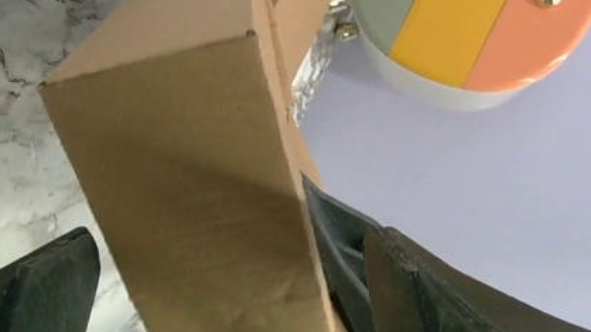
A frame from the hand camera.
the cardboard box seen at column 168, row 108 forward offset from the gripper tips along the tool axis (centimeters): 0.9
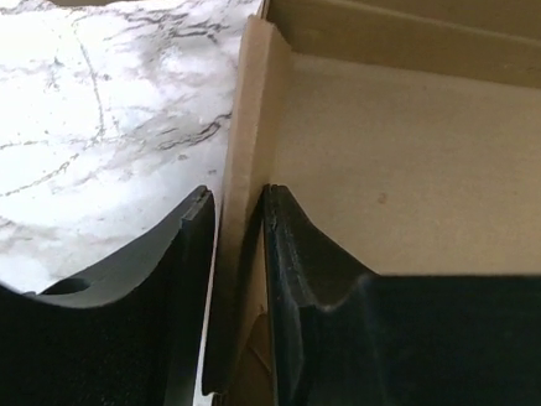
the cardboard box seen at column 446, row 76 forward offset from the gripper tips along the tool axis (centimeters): 3.6
